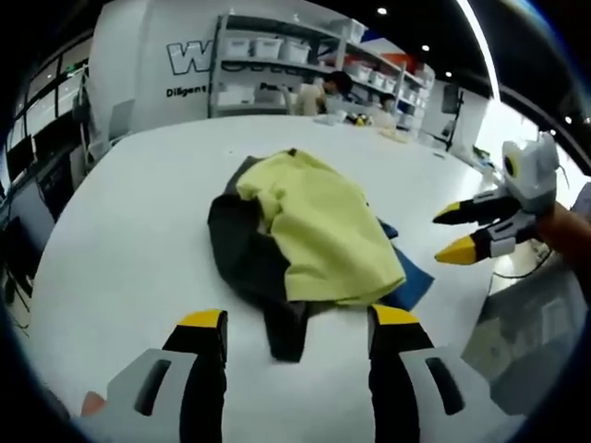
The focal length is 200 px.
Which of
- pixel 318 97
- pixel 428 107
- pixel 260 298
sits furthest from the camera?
pixel 428 107

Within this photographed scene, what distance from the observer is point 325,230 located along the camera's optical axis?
0.631ft

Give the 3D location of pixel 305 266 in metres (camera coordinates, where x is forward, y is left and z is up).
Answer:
(0.173, -0.005, -0.041)

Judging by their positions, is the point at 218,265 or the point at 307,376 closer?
the point at 307,376

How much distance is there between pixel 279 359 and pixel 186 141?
63.9 centimetres

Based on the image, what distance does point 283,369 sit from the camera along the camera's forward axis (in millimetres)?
126

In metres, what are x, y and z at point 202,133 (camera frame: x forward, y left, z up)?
(0.602, 0.354, 0.319)

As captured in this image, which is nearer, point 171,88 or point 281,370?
point 281,370

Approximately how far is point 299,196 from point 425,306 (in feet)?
0.677

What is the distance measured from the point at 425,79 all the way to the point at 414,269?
5064 mm

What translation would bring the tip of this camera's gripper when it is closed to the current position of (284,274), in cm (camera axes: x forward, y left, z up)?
(4.3, 1.0, 0.4)

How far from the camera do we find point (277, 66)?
211.1 cm

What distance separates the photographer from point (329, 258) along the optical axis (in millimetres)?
181

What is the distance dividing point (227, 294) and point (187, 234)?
10.5 cm

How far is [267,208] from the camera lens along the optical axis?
0.228 metres

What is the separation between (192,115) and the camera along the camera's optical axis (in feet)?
6.440

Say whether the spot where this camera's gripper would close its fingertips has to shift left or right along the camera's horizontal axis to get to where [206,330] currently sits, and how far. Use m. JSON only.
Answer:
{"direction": "left", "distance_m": 0.042}

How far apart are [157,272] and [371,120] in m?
1.487

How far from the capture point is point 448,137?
4.896 feet

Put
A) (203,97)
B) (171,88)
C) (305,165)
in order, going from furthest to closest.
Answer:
(203,97), (171,88), (305,165)

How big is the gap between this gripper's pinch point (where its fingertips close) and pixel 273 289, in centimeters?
4.0

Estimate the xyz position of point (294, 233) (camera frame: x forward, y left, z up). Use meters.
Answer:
(0.201, 0.006, -0.013)

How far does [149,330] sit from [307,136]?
72.0 cm

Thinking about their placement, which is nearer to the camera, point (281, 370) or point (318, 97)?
point (281, 370)

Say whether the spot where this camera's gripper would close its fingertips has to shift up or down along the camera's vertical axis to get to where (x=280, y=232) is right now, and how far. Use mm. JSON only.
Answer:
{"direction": "up", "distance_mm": 38}

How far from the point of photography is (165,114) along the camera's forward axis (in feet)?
5.717

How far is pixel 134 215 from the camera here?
23.2 cm
